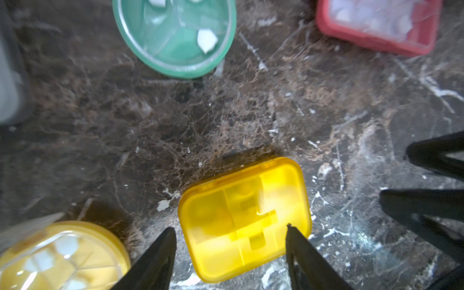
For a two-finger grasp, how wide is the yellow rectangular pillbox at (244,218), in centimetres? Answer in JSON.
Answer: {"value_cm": 9.6}
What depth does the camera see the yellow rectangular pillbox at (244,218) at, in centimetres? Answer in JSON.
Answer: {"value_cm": 12.1}
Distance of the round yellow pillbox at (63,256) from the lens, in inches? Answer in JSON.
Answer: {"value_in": 4.4}
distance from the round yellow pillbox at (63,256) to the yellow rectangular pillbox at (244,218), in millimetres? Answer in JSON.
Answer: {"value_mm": 127}
